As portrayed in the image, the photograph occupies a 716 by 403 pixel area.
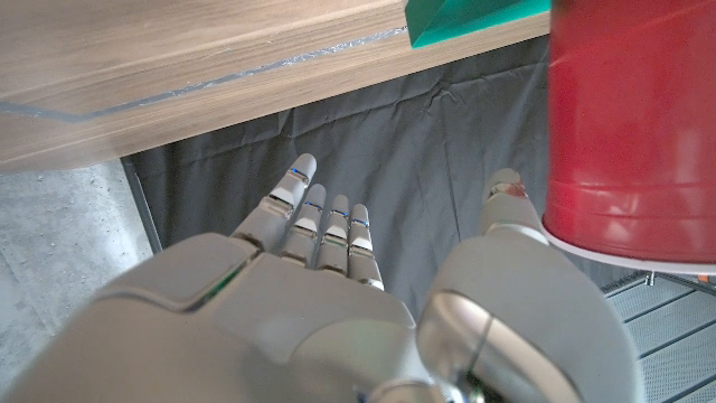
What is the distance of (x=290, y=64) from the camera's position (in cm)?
33.8

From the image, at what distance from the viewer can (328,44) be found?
0.313 meters

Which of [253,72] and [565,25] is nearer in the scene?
[565,25]

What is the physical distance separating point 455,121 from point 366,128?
0.249 m

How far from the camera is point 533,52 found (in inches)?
26.96

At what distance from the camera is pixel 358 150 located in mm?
633

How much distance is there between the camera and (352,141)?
0.626m

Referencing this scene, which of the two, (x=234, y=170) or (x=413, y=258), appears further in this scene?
(x=413, y=258)

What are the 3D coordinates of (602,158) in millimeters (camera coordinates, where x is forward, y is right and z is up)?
(107, 103, 21)

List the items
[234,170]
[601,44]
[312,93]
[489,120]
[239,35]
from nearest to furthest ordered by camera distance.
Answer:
1. [601,44]
2. [239,35]
3. [312,93]
4. [234,170]
5. [489,120]

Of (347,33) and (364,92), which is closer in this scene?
(347,33)

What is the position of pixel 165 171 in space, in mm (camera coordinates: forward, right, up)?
(567, -450, 81)

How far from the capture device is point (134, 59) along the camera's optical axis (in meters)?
0.223

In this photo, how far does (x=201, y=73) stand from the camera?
11.26 inches

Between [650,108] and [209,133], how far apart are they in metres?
0.668

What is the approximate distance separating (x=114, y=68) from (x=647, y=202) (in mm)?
380

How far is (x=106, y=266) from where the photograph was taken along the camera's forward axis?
1.784 ft

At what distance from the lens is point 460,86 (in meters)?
0.659

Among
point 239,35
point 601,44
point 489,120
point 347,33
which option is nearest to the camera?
point 601,44

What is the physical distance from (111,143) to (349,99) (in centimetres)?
46.0

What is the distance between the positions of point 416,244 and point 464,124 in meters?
0.333

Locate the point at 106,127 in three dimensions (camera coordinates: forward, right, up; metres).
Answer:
(0.350, -0.361, 0.108)
